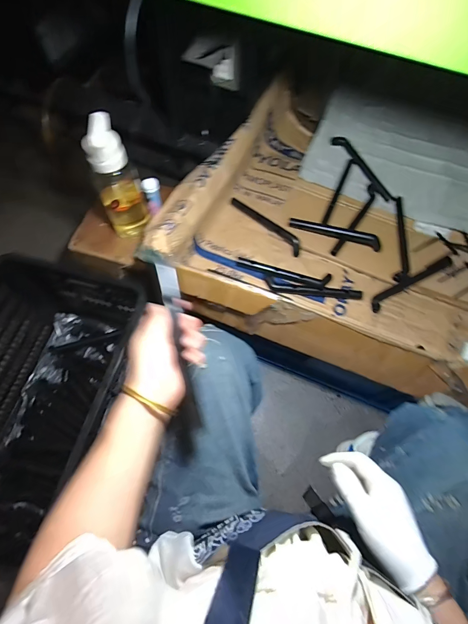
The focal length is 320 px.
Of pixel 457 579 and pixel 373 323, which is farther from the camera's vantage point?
pixel 373 323

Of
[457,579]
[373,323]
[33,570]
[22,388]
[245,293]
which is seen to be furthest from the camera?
[22,388]

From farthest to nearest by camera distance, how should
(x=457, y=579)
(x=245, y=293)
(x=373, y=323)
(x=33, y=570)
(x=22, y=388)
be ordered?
(x=22, y=388) → (x=373, y=323) → (x=245, y=293) → (x=457, y=579) → (x=33, y=570)

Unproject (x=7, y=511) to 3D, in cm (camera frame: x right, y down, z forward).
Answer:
(-49.7, 43.9, 70.2)

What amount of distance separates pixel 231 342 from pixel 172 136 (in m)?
0.797

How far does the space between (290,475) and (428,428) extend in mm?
452

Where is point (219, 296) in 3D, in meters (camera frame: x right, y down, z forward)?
(-0.029, -0.033, 0.658)

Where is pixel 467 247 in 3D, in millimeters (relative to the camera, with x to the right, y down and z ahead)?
(556, -155, 761)

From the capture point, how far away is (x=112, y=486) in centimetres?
33.3

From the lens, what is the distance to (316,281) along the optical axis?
77.7cm

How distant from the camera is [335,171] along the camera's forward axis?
0.851m

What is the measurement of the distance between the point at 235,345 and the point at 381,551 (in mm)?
302

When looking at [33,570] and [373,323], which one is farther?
[373,323]

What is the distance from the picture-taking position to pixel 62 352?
906mm

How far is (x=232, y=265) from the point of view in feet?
2.628

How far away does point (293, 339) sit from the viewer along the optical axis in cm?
69.0

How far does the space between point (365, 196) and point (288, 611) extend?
0.882m

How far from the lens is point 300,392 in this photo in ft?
2.977

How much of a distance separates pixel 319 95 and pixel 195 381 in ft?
3.030

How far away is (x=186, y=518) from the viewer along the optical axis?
44.2 cm

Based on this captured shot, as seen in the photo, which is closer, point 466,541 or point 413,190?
point 466,541

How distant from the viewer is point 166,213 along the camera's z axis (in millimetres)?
719

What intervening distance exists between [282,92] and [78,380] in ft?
3.250
